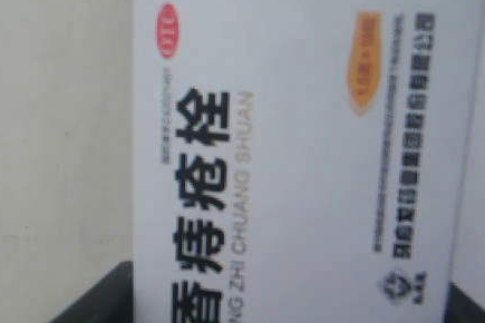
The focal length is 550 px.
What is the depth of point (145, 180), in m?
0.10
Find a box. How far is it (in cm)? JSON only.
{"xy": [304, 81], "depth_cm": 9.0}
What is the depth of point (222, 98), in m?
0.09
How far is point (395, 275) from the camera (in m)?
0.09
